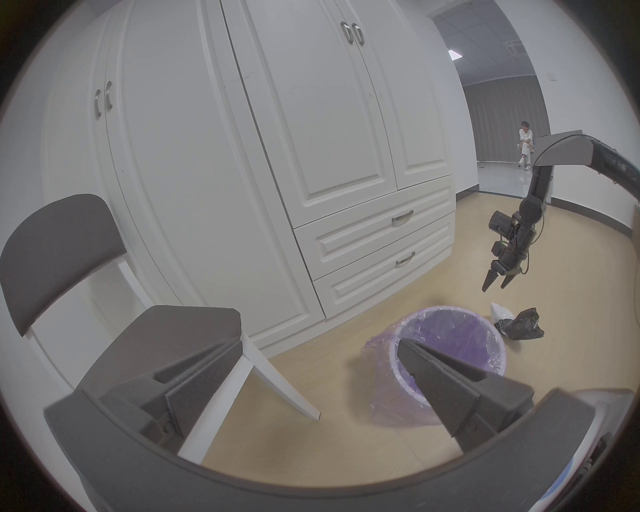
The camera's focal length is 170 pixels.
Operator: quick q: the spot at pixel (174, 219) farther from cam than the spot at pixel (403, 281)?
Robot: nope
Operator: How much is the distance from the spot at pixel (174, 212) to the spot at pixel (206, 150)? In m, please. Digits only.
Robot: 0.174
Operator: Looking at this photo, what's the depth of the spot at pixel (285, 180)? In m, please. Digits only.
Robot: 0.429
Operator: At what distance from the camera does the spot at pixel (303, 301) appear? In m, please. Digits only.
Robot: 0.572
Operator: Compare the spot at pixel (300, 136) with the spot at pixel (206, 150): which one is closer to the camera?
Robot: spot at pixel (206, 150)
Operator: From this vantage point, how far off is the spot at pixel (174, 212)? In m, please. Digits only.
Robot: 0.350
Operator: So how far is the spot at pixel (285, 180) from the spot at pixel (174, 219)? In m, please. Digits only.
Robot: 0.308
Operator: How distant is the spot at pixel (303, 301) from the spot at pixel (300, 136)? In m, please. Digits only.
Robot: 0.500
